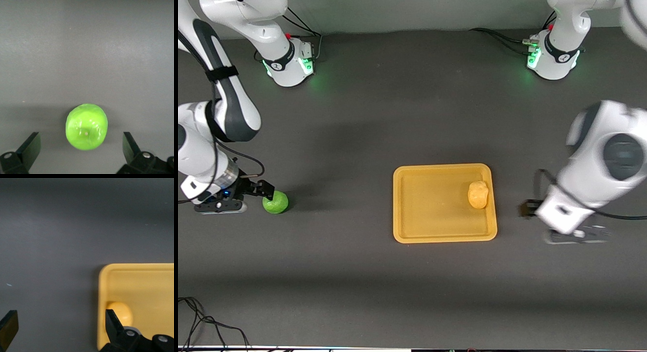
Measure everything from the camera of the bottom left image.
Prompt: Where does the potato at (122, 311) sit laterally compared with the fingertips in cm? Leave out the unit. Count right as positive.
Response: 14.2

Prompt: What's the approach-axis offset to the potato at (122, 311) from the fingertips in cm? Leave out the unit.
Response: 21.9

